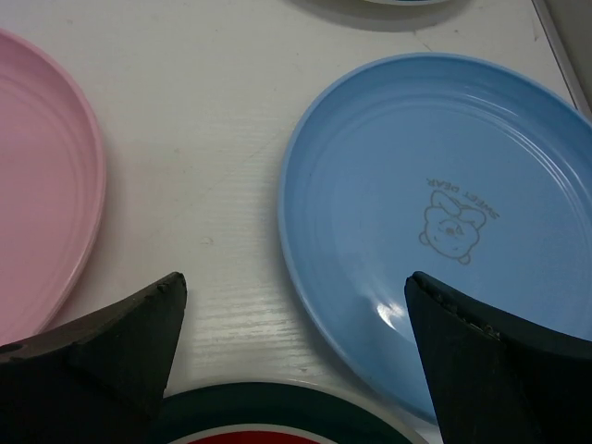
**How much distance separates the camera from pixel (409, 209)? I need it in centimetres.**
Estimated at 20.6 cm.

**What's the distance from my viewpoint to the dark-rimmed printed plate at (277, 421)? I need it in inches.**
It's 5.8 in away.

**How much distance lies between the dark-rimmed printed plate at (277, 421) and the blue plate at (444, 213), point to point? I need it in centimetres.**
14.1 cm or so.

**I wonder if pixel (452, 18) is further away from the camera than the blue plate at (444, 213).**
yes

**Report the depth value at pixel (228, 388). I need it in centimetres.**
The camera is 14.8 cm from pixel (228, 388).

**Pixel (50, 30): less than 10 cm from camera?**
no

